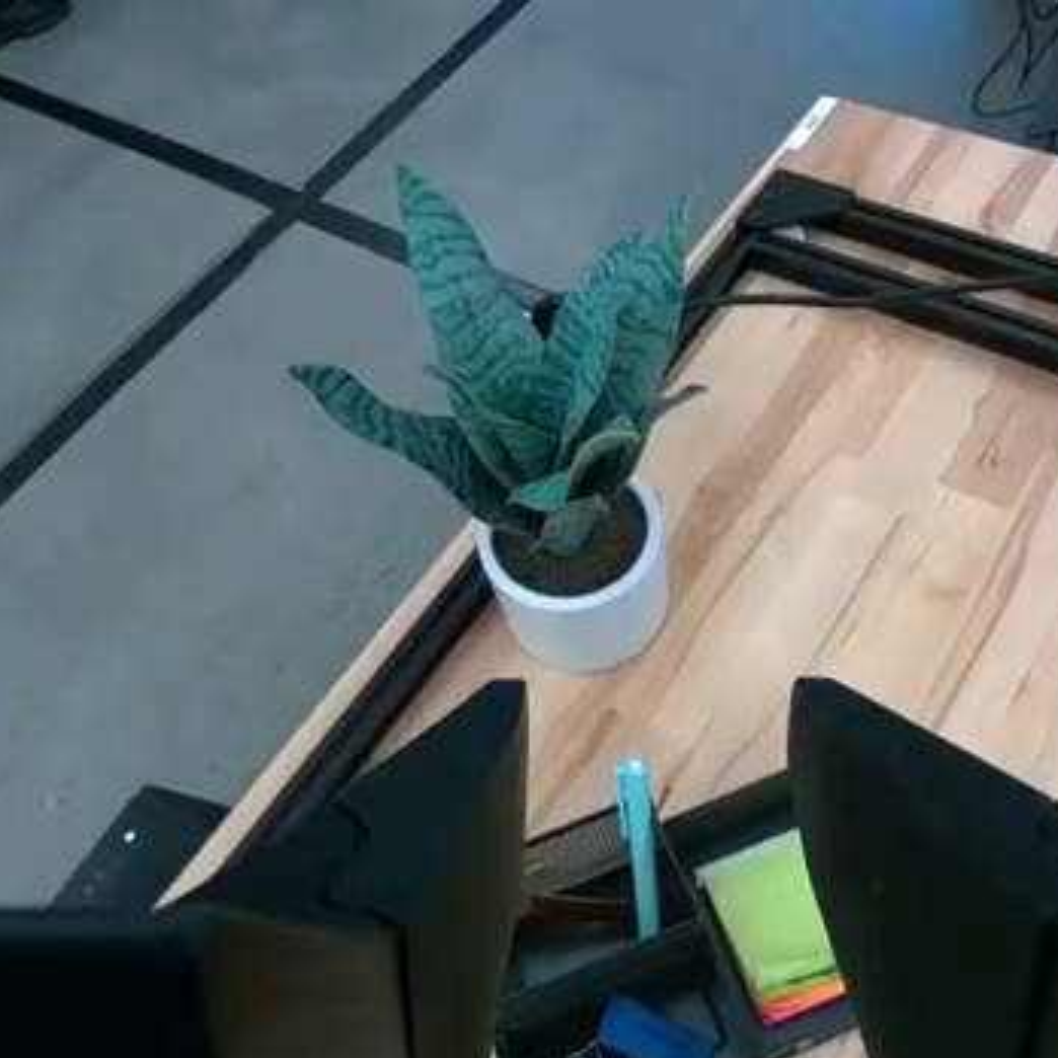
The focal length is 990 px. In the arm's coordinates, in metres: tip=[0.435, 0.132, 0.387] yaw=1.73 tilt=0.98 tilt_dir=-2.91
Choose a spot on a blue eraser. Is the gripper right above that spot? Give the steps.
Blue eraser: at (639, 1035)
Spot straight below the gripper: below the picture
Offset right in the picture ≈ -0.024 m
Offset up in the picture ≈ 0.033 m
Picture right, in the arm's axes = (cos(yaw), sin(yaw)) = (cos(1.73), sin(1.73)) = (-0.159, 0.987)
Picture up, in the arm's axes = (-sin(yaw), cos(yaw)) = (-0.987, -0.159)
Move = offset right * picture right + offset up * picture up = -0.024 * (-0.159, 0.987) + 0.033 * (-0.987, -0.159) = (-0.029, -0.029) m
Goal = tip + move = (0.435, 0.132) + (-0.029, -0.029) = (0.406, 0.103) m
Length of the move = sqrt((-0.029)^2 + (-0.029)^2) = 0.041 m
Lined up (within 0.02 m)? 0.041 >= 0.02, so no
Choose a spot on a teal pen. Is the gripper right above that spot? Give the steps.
Teal pen: at (633, 773)
Spot straight below the gripper: below the picture
Offset right in the picture ≈ -0.018 m
Offset up in the picture ≈ 0.108 m
Picture right, in the arm's axes = (cos(yaw), sin(yaw)) = (cos(1.73), sin(1.73)) = (-0.159, 0.987)
Picture up, in the arm's axes = (-sin(yaw), cos(yaw)) = (-0.987, -0.159)
Move = offset right * picture right + offset up * picture up = -0.018 * (-0.159, 0.987) + 0.108 * (-0.987, -0.159) = (-0.104, -0.035) m
Goal = tip + move = (0.435, 0.132) + (-0.104, -0.035) = (0.331, 0.097) m
Length of the move = sqrt((-0.104)^2 + (-0.035)^2) = 0.110 m
Lined up (within 0.02 m)? 0.110 >= 0.02, so no
